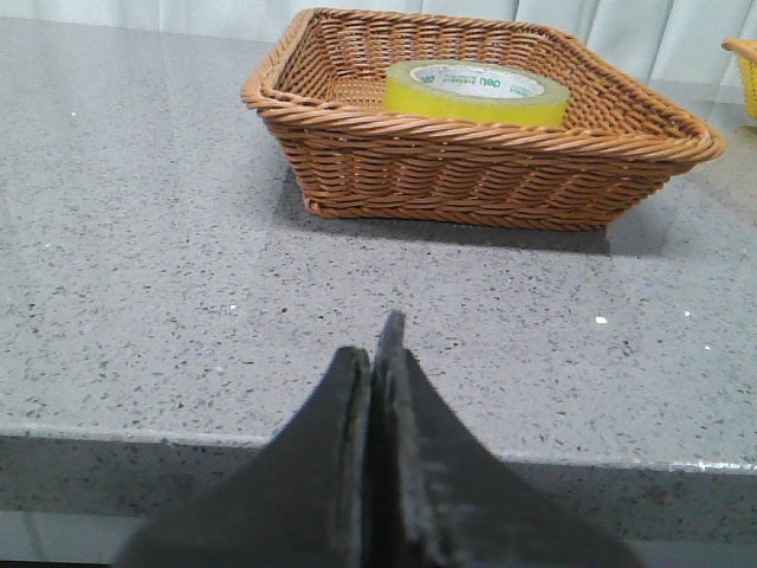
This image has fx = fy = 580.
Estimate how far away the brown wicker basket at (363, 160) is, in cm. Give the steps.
Physical size ≈ 22.8 cm
Edges: (252, 108), (716, 133)
Size in the image = √((716 − 252)² + (133 − 108)²) = 465 px
Distance from the camera = focal length × physical size ÷ size in the image = 580 × 22.8 ÷ 465 = 28.4 cm
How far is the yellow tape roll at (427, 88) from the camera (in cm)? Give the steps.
Physical size ≈ 10.3 cm
Edges: (386, 83), (567, 100)
Size in the image = √((567 − 386)² + (100 − 83)²) = 182 px
Distance from the camera = focal length × physical size ÷ size in the image = 580 × 10.3 ÷ 182 = 32.8 cm
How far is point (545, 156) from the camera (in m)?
0.274
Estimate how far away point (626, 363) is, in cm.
23.2
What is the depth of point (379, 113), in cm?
26.6
